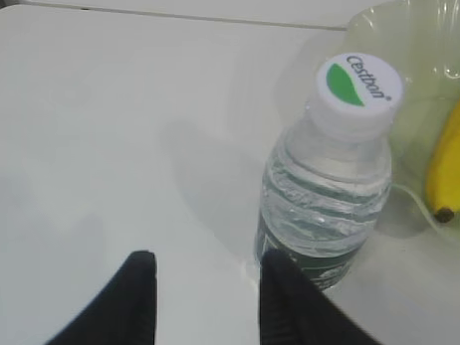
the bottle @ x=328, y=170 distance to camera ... 0.204 m.
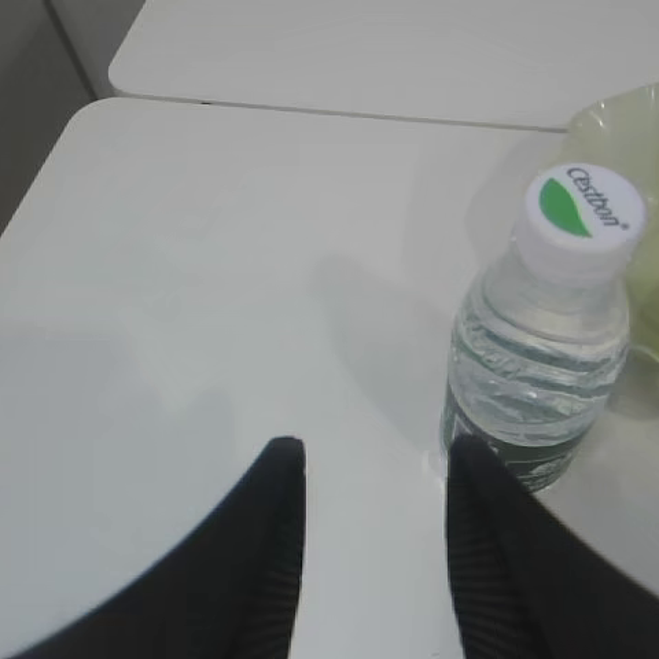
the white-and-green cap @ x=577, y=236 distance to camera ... 0.170 m.
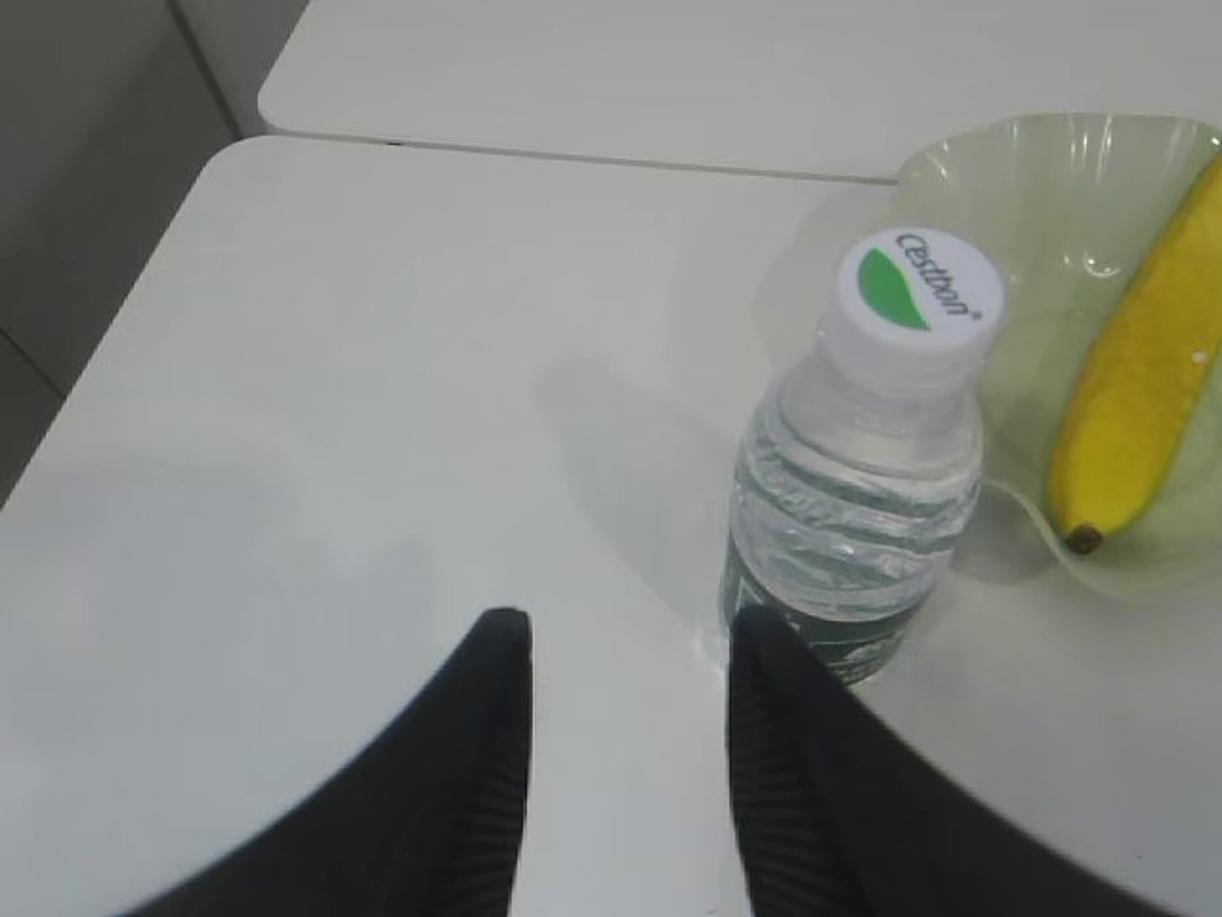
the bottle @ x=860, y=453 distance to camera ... 0.203 m.
